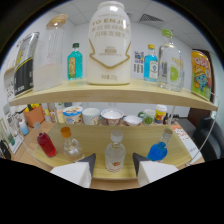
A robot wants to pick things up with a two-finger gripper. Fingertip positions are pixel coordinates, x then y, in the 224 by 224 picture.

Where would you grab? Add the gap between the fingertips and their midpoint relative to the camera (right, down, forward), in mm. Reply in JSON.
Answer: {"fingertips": [[101, 152], [131, 143]], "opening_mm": 55, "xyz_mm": [10, 60, 137]}

